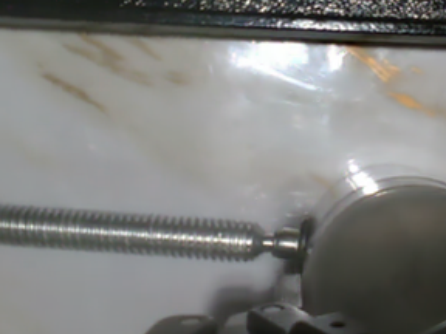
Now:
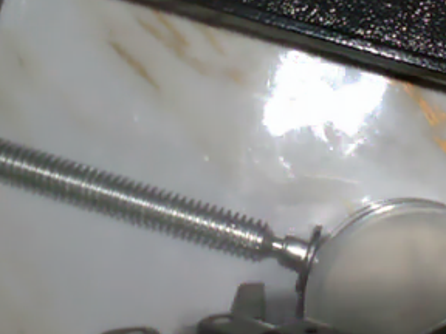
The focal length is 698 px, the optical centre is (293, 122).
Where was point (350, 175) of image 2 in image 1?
[321, 151]
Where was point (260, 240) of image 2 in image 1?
[250, 242]
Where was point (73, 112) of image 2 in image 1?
[33, 157]
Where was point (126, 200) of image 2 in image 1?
[107, 234]
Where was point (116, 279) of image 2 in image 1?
[119, 310]
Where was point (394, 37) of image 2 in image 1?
[335, 8]
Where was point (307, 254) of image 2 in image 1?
[299, 244]
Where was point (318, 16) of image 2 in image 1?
[253, 4]
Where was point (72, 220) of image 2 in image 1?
[59, 264]
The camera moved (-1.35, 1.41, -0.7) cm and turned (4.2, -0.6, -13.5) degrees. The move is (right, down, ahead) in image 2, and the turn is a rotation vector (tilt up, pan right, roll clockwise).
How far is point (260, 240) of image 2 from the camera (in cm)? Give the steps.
Match in image 1: (250, 242)
Lens distortion: small
With the camera's turn undone = (250, 242) rotated by (-4.2, 0.6, 13.5) degrees = (223, 282)
Parallax in y = 282 - 240 = 42 px
Pixels from centre = 282 - 122 = 160 px
Depth = (focal length × move down - pixels from centre × move ahead) / parallax = (698 × 1.41 - 160 × (-0.7)) / 42 = (984.18 - (-112)) / 42 = 1096.18 / 42 = 26.1 cm
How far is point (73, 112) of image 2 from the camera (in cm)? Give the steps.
Match in image 1: (33, 157)
Lens distortion: small
With the camera's turn undone = (33, 157) rotated by (-4.2, 0.6, 13.5) degrees = (33, 147)
Parallax in x = 33 - 73 = -40 px
Pixels from centre = 33 - 293 = -260 px
Depth = (focal length × move right - pixels from centre × move ahead) / parallax = (698 × (-1.35) - (-260) × (-0.7)) / (-40) = (-942.3 - 182) / (-40) = -1124.3 / (-40) = 28.1 cm
